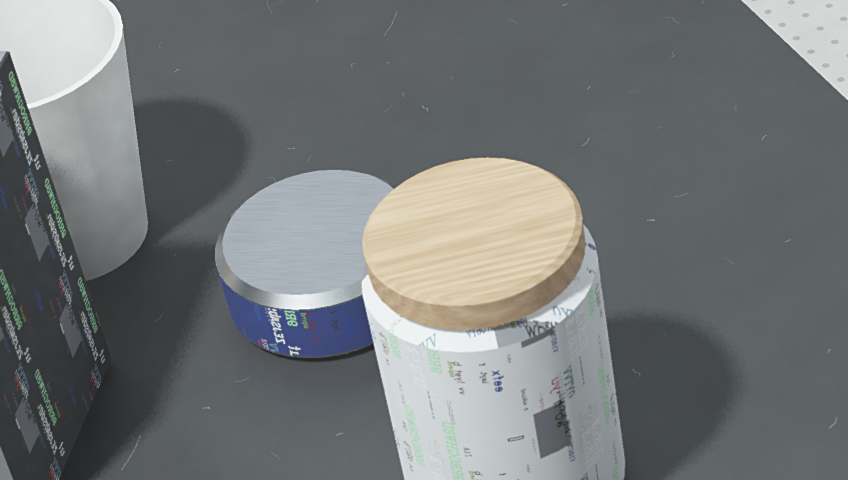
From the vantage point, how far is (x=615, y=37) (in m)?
1.071

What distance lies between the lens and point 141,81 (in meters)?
1.101

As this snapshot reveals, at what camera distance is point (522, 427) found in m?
0.794

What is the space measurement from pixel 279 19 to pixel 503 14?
111 mm

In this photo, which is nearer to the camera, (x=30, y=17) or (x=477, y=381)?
(x=477, y=381)

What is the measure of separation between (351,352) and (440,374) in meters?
0.162

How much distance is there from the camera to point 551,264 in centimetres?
76.6

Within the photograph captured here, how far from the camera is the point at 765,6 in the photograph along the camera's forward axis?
8.741 ft

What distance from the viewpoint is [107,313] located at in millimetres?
978

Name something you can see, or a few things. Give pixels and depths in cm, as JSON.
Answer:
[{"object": "jar", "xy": [491, 327], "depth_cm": 76.9}]

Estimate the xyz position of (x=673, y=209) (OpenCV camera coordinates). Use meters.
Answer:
(0.105, -0.013, 0.974)

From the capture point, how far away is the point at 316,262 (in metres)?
0.929

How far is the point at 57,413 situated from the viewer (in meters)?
0.904

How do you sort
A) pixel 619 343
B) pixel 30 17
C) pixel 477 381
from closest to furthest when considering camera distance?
pixel 477 381 → pixel 619 343 → pixel 30 17

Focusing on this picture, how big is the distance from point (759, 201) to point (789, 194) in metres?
0.013

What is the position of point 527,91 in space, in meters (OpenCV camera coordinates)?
(0.047, -0.067, 1.050)

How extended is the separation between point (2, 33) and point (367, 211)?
181 mm

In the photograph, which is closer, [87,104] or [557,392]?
[557,392]
